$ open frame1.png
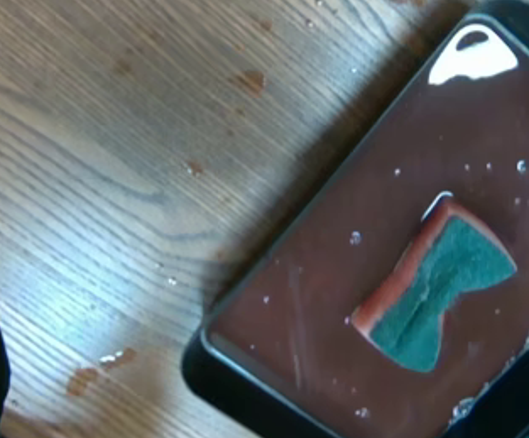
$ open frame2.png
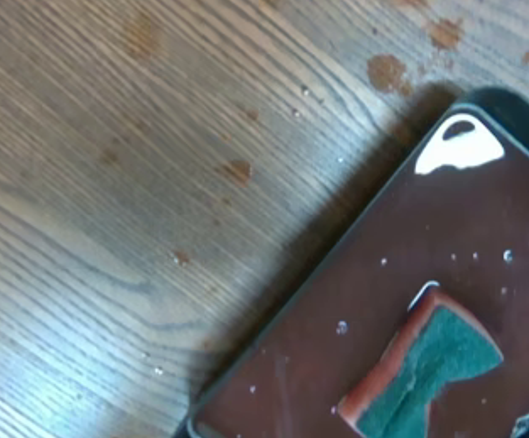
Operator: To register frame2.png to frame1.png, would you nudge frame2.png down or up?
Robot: up
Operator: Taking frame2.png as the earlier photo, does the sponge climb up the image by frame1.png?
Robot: yes
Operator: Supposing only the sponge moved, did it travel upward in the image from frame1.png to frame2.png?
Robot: no
